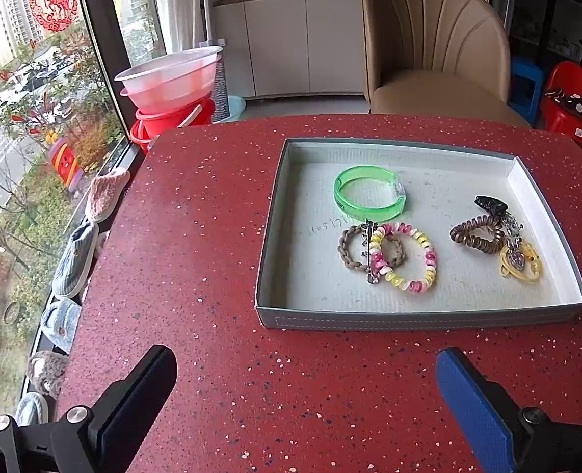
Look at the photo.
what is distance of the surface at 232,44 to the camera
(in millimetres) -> 1358 millimetres
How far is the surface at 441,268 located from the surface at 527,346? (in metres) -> 0.109 metres
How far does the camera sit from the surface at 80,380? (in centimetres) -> 21.0 centimetres
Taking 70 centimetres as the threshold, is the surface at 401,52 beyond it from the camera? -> Yes
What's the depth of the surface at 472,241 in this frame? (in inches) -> 9.8 inches
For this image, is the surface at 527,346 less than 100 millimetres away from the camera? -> No
